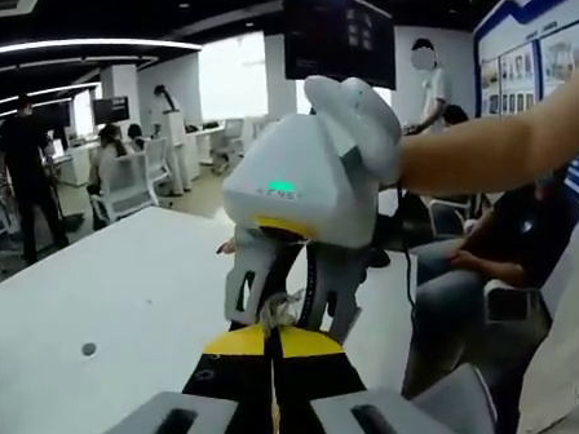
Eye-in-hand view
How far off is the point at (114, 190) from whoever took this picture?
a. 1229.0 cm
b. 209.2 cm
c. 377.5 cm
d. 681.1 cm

b.

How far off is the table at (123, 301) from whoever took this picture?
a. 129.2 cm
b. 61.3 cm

b.

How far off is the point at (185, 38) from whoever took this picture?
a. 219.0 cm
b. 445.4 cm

b.

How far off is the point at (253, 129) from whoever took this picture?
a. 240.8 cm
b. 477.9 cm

b.

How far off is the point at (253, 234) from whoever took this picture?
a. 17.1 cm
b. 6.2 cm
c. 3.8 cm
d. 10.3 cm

a.

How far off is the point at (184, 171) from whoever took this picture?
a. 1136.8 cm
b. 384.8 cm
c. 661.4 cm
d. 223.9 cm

b.

